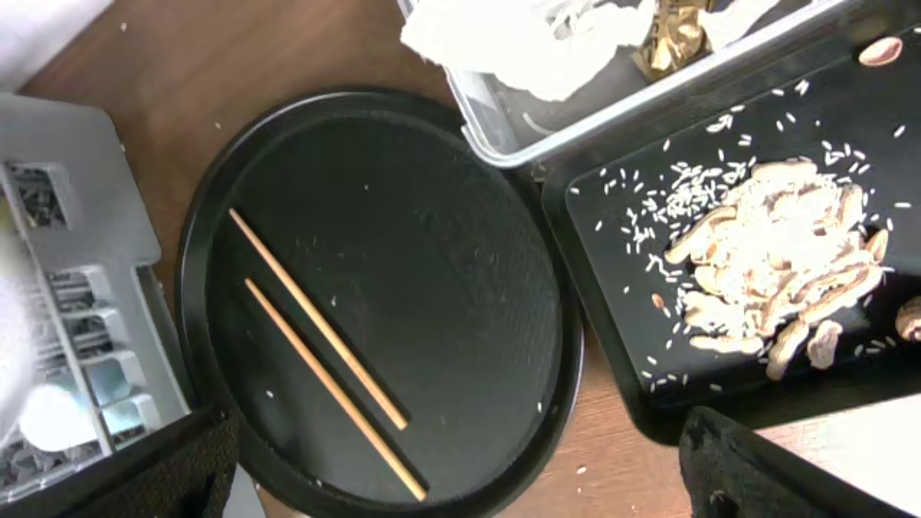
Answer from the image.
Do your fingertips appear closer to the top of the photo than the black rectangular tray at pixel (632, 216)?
No.
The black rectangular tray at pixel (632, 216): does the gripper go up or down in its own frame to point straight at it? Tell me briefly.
The gripper should go down.
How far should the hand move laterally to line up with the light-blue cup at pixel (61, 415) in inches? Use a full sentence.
Compared with the fingertips, the light-blue cup at pixel (61, 415) sits off to the side by 12.6 inches left.
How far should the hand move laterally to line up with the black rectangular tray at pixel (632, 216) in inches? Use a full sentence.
Compared with the fingertips, the black rectangular tray at pixel (632, 216) sits off to the side by 4.5 inches right.
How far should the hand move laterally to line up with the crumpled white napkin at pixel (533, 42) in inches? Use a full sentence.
Compared with the fingertips, the crumpled white napkin at pixel (533, 42) sits off to the side by 1.6 inches right.
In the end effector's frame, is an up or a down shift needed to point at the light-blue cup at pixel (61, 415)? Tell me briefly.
You'd move down.
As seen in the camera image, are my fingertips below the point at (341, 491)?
No.
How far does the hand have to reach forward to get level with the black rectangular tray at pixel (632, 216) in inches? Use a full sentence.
The fingertips would come level with the black rectangular tray at pixel (632, 216) after a forward move of 8.7 inches.
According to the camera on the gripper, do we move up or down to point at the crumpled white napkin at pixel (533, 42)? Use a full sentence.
In the camera picture, the vertical way to aim at the crumpled white napkin at pixel (533, 42) is up.
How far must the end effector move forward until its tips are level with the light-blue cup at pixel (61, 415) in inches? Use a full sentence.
In the pointing direction, the distance still to close between the jaws and the light-blue cup at pixel (61, 415) is 8.4 inches.
